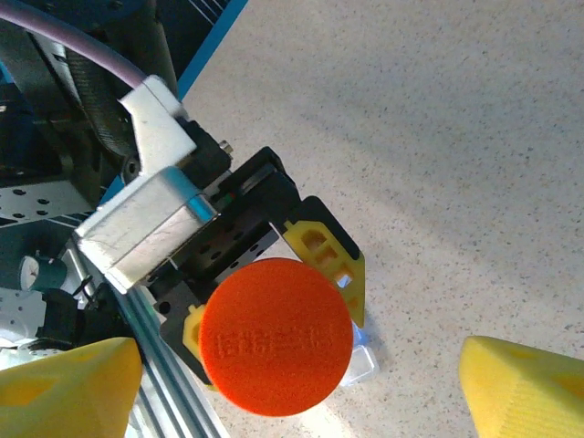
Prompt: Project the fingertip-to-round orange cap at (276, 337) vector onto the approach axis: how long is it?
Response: Still 17 millimetres.

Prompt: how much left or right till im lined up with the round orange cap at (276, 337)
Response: It's 7 millimetres left.

